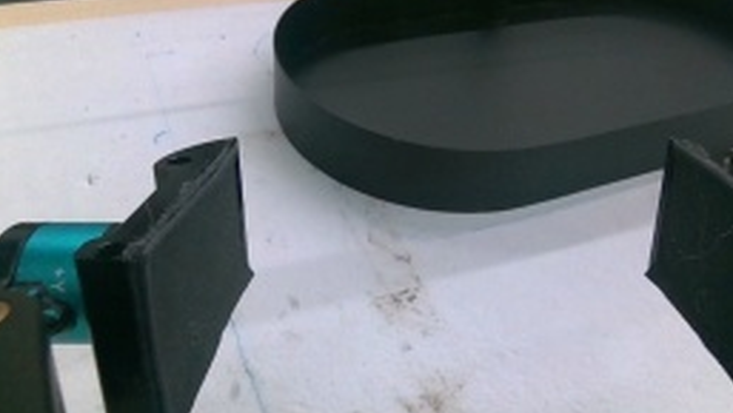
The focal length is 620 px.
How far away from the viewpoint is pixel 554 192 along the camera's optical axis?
0.242 m

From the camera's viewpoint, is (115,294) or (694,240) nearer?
(115,294)

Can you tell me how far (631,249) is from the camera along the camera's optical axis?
227 millimetres

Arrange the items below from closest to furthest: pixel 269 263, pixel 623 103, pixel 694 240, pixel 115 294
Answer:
1. pixel 115 294
2. pixel 694 240
3. pixel 269 263
4. pixel 623 103

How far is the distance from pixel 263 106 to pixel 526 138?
0.391 ft

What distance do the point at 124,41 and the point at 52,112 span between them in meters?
0.066

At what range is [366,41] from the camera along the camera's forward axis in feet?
1.061

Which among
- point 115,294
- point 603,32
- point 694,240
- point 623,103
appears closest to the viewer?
point 115,294

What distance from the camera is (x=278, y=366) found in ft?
0.605

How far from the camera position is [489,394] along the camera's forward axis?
18.1 centimetres

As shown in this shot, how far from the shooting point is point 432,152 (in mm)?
218

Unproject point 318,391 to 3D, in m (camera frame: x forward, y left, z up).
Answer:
(0.179, 0.013, -0.052)

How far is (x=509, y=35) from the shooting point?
1.124 ft

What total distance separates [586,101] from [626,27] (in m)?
0.099

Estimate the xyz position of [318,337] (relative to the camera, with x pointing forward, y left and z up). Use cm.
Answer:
(19.2, 1.4, -4.0)

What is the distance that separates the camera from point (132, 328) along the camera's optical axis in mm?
74

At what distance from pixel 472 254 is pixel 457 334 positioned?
35mm

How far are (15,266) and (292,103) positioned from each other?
173mm

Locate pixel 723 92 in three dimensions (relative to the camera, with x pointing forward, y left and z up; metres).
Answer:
(0.314, -0.188, 0.060)

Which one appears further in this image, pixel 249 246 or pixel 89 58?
pixel 89 58

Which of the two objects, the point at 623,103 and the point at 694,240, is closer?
the point at 694,240

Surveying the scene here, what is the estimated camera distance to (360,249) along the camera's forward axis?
22.0cm
